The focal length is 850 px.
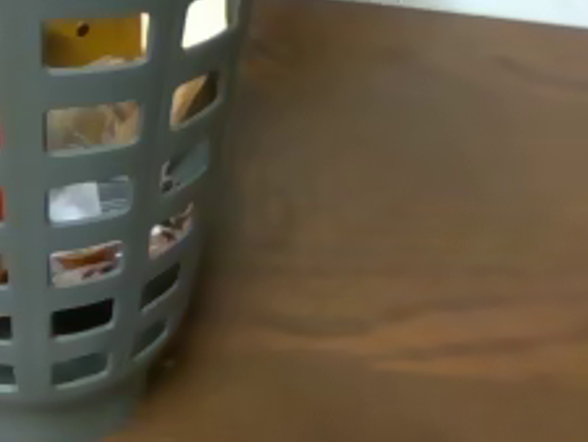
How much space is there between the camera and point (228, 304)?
35.5 centimetres

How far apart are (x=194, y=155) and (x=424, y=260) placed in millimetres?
189

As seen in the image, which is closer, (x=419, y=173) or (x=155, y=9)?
(x=155, y=9)

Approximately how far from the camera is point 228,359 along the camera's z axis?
1.089ft

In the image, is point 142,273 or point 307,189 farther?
point 307,189

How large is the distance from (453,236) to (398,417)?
0.116 meters

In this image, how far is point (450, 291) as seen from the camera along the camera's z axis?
1.245ft

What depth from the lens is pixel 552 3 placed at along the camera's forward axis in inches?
24.38

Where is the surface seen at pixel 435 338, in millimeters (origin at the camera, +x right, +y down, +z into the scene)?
(58, 48, 356)

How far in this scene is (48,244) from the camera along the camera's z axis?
0.210 metres

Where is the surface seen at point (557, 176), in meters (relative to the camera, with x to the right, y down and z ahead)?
(0.143, -0.025, 0.464)

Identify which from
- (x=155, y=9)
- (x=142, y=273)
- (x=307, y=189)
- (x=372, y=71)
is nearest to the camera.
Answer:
(x=155, y=9)

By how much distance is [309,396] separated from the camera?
32.4cm

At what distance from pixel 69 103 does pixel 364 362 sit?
194 mm

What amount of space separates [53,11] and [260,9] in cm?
43.4

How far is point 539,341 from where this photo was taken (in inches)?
14.30

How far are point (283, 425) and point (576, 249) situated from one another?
0.184 m

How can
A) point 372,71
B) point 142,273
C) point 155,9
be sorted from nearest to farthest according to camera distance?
1. point 155,9
2. point 142,273
3. point 372,71

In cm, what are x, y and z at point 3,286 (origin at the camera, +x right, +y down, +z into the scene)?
(-7.6, 1.7, 22.0)

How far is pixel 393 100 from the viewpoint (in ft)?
1.664

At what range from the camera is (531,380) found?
0.345 meters

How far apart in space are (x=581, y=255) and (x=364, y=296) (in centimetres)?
11.7

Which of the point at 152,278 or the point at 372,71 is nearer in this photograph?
the point at 152,278
